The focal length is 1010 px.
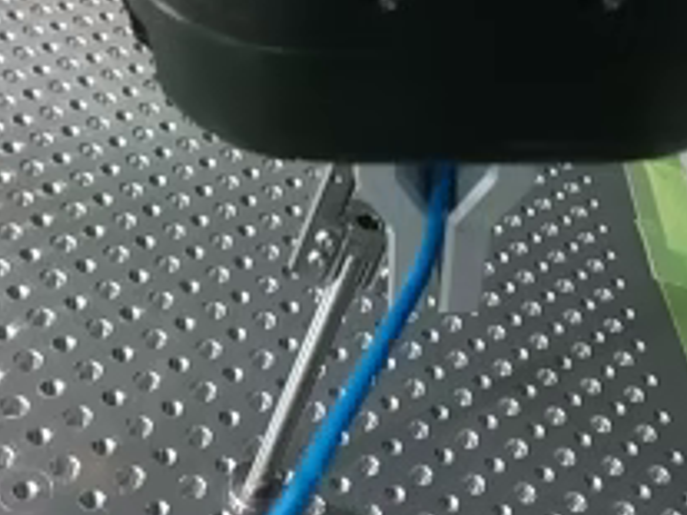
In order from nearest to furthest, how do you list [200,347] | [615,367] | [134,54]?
1. [200,347]
2. [615,367]
3. [134,54]

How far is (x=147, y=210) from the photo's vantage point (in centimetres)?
41.9

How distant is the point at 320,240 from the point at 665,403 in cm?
23.1

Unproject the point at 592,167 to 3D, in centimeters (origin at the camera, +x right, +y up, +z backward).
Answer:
(13.6, 4.9, -54.9)

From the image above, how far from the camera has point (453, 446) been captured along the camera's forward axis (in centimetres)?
37.2

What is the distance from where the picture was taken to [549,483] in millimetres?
373

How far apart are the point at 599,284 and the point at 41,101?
0.27m

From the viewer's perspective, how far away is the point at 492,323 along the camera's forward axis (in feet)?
1.41

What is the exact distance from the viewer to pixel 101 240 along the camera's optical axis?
39.5 cm

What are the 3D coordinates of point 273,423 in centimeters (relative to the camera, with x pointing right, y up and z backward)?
(-2.1, -5.0, -30.4)

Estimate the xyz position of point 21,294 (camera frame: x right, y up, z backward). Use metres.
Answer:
(-0.116, -0.013, -0.367)

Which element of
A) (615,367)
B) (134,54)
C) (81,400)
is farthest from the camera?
(134,54)

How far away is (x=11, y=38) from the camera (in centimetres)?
47.6

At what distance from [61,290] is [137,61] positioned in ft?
0.53

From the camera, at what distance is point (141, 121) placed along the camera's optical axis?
458mm

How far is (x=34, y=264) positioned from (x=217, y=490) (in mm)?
114

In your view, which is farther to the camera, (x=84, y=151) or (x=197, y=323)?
(x=84, y=151)

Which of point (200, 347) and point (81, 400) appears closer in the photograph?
point (81, 400)

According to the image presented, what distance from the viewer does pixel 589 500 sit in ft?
1.23

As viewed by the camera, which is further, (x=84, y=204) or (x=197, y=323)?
(x=84, y=204)

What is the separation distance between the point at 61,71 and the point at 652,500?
0.32m

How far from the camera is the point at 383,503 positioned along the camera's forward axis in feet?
1.13

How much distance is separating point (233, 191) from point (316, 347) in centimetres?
17.7
